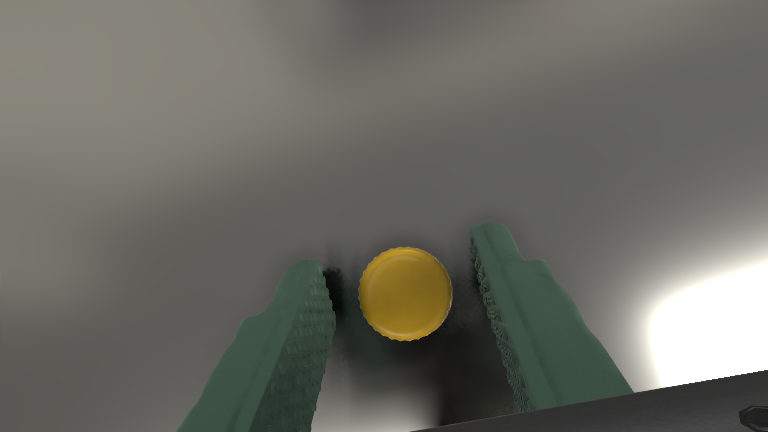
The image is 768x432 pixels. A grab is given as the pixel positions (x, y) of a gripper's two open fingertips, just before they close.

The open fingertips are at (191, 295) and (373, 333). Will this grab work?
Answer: No

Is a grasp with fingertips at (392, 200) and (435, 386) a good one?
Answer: Yes

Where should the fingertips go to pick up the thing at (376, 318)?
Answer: [[393, 217], [419, 370]]

